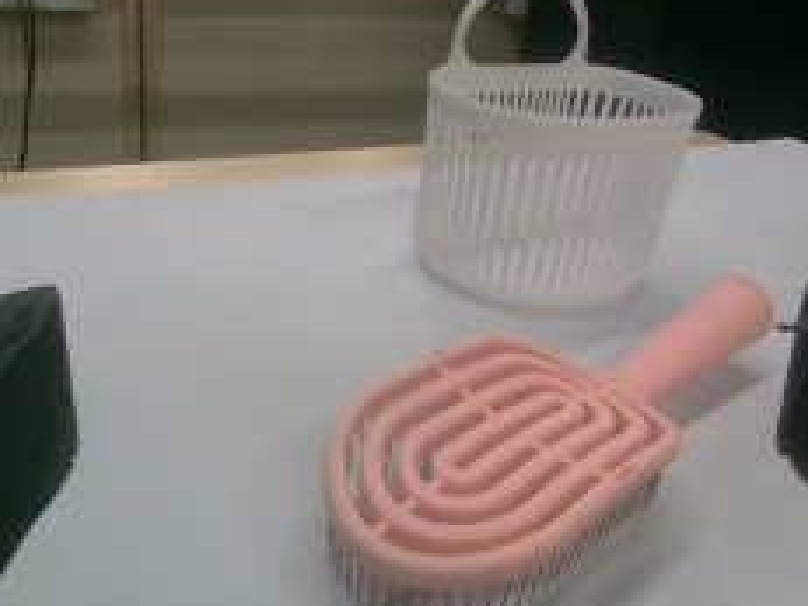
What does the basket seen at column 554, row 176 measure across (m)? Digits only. 0.119
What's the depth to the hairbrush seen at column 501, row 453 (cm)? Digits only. 21.1
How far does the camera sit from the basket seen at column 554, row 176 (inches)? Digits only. 12.6
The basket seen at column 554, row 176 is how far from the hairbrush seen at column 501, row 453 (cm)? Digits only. 14.8
